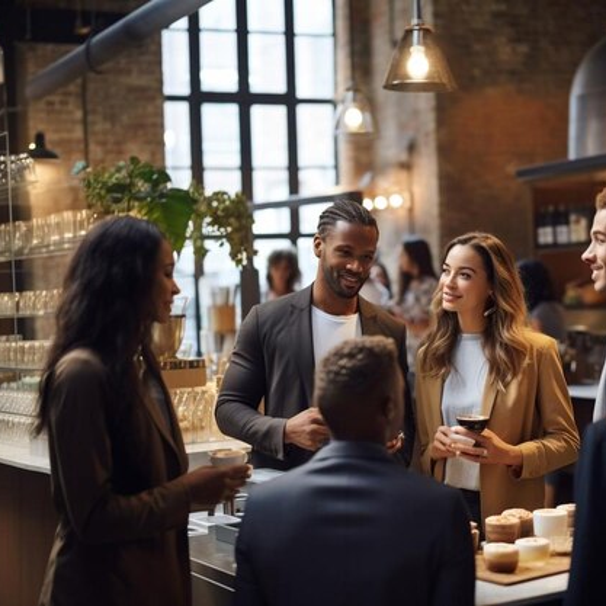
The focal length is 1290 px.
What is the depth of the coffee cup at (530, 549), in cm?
301.0
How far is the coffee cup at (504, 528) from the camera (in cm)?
310.5
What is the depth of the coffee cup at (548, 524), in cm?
314.6
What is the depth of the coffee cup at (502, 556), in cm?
293.8
